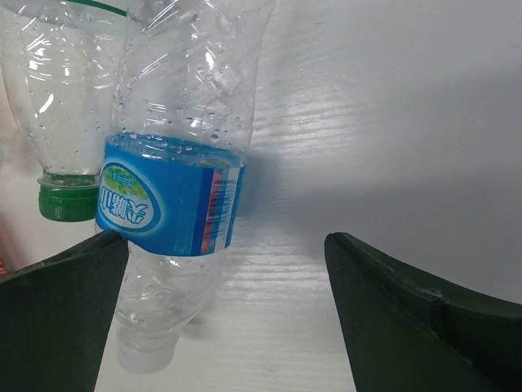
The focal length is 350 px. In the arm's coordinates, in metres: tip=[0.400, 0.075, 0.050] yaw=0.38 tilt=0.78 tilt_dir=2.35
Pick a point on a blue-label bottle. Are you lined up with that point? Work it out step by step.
Blue-label bottle: at (170, 196)
Where the gripper would land if lowered vertically: (225, 237)
Gap right in the image ≈ -0.015 m
Gap up in the image ≈ 0.019 m
Image right, in the arm's axes = (cos(yaw), sin(yaw)) = (cos(0.38), sin(0.38)) = (0.929, 0.371)
Image up, in the arm's axes = (-sin(yaw), cos(yaw)) = (-0.371, 0.929)
Move = gap right · image right + gap up · image up = -0.015 · (0.929, 0.371) + 0.019 · (-0.371, 0.929) = (-0.021, 0.012) m
Target = tip + move = (0.400, 0.075) + (-0.021, 0.012) = (0.379, 0.087) m
Distance to move = √((-0.021)² + 0.012²) = 0.024 m
Lined up (within 0.02 m)? 0.024 ≥ 0.02, so no
